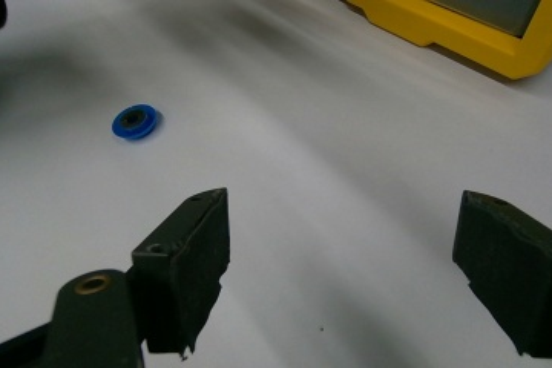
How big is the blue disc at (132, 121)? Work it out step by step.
Physical size ≈ 2.8 cm
Opposite edges: (114, 121), (155, 121)
Size in pixels = 155 - 114 = 41 px
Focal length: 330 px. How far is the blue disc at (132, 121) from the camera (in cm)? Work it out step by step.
Distance from the camera = focal length × physical size / size in pixels = 330 × 2.8 / 41 = 22.5 cm
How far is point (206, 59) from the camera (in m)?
0.259
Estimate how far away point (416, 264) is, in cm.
15.7
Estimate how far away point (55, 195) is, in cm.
20.3
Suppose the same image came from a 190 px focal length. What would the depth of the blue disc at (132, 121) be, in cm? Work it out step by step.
Distance from the camera = focal length × physical size / size in pixels = 190 × 2.8 / 41 = 13.0 cm
